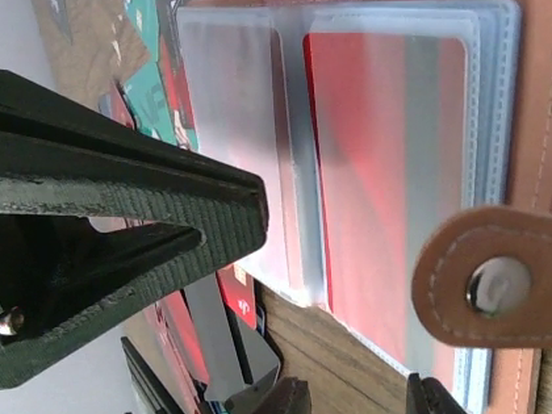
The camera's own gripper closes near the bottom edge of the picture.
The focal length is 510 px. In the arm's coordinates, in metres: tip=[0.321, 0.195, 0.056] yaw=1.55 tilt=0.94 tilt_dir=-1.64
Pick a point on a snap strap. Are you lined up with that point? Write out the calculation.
Snap strap: pixel (523, 288)
Where the gripper would land if lowered vertically: (485, 340)
Offset right in the image ≈ 0.023 m
Offset up in the image ≈ 0.032 m
Image right, in the arm's axes = (cos(yaw), sin(yaw)) = (cos(1.55), sin(1.55)) = (0.021, 1.000)
Image up, in the arm's axes = (-sin(yaw), cos(yaw)) = (-1.000, 0.021)
Move = offset right × image right + offset up × image up = 0.023 × (0.021, 1.000) + 0.032 × (-1.000, 0.021) = (-0.032, 0.024) m
Target = tip + move = (0.321, 0.195) + (-0.032, 0.024) = (0.289, 0.219) m
Distance to move = √((-0.032)² + 0.024²) = 0.040 m
Lined up (within 0.02 m)? 0.040 ≥ 0.02, so no
